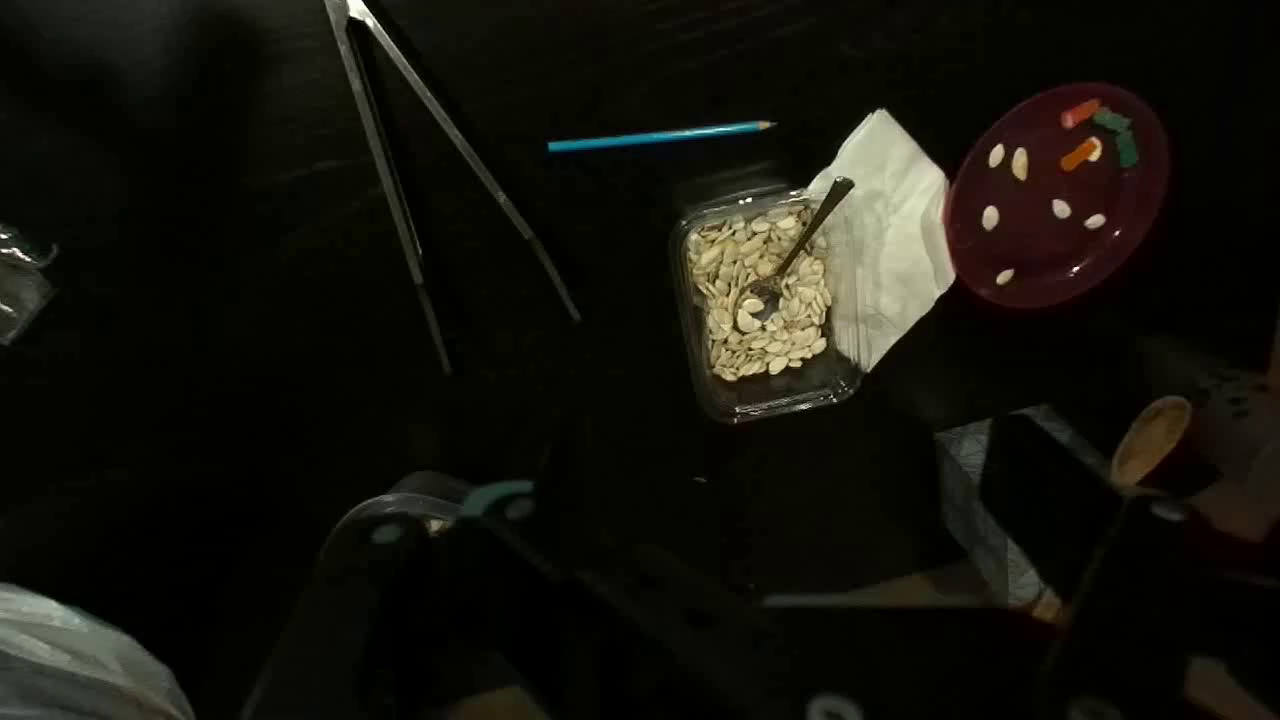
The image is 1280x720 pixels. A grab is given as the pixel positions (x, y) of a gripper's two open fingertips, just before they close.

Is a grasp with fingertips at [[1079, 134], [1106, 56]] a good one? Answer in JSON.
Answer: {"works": true}

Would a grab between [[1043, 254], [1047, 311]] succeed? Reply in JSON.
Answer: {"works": true}

